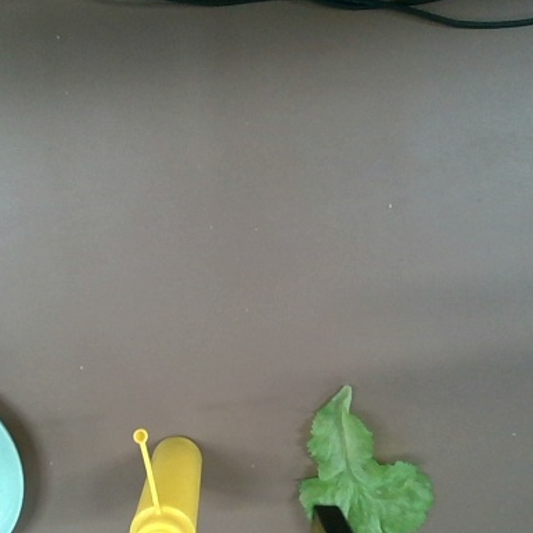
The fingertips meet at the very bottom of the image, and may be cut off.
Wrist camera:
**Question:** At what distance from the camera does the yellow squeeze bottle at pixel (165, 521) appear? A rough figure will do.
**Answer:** Close to 375mm.

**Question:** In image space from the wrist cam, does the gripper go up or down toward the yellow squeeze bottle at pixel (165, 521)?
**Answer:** Down, toward the yellow squeeze bottle at pixel (165, 521).

